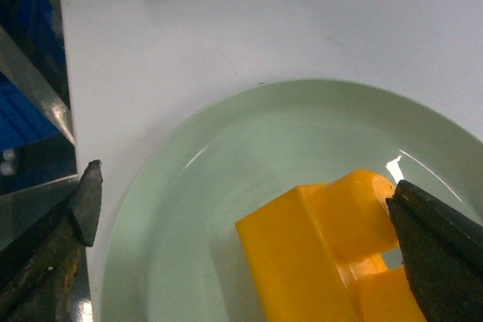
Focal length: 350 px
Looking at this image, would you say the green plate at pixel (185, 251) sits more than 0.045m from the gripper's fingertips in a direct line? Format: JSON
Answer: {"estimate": true}
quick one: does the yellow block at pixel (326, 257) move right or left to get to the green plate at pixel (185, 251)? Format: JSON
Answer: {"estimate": "left"}
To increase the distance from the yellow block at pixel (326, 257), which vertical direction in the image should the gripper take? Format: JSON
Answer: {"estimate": "up"}
